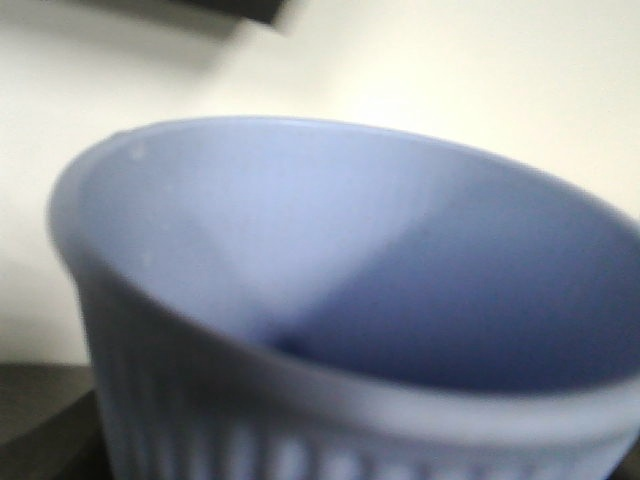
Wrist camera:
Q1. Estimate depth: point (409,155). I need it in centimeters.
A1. 11.2 cm.

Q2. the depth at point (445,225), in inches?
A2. 4.3 in.

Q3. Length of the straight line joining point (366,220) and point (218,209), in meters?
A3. 0.036 m.

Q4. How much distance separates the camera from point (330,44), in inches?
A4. 11.5 in.

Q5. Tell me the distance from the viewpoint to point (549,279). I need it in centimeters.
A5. 9.5 cm.

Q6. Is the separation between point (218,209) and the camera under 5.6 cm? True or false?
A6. False.

